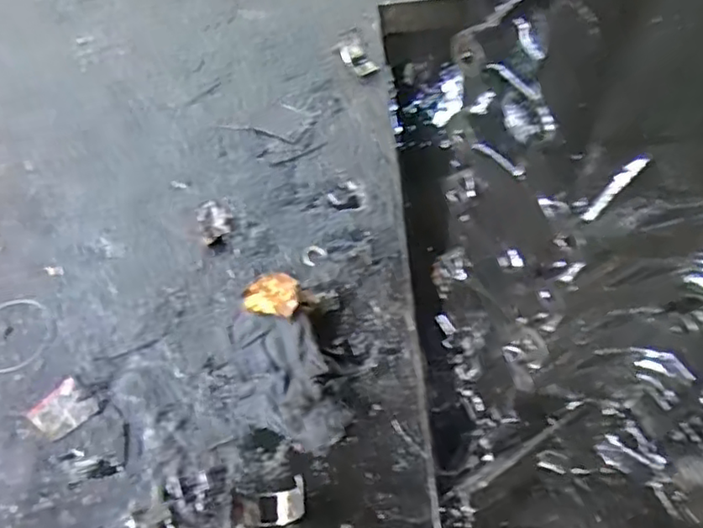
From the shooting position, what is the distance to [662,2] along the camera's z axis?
0.734 ft

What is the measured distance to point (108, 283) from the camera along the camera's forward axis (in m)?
0.678

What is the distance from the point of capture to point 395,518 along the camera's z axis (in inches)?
20.72

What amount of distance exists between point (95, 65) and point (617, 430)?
2.542ft

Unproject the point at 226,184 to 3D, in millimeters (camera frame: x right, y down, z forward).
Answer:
(-140, -89, 742)

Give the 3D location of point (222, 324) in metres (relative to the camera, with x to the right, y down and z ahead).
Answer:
(-0.124, 0.059, 0.640)

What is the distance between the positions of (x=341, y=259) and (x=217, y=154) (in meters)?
0.210

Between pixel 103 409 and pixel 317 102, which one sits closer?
pixel 103 409

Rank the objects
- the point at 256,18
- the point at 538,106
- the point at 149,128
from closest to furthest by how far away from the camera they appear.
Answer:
the point at 538,106
the point at 149,128
the point at 256,18

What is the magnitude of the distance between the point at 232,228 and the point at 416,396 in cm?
27.5

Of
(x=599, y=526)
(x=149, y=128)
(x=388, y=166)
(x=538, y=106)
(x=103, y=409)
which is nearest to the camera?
(x=538, y=106)

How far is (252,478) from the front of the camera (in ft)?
1.804

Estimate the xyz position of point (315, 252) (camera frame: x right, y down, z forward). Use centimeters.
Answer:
(-3.7, -1.2, 68.3)

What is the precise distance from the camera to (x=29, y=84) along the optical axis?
0.868 metres

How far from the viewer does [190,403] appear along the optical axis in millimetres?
597

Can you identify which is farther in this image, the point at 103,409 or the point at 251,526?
the point at 103,409

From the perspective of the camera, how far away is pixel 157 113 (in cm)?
82.8

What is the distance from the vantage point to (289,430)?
57.1cm

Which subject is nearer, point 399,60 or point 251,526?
point 251,526

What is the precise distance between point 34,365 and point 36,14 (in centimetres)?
59.1

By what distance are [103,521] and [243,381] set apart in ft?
0.512

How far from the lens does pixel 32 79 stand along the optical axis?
0.873m

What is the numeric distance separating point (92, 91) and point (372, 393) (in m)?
0.555
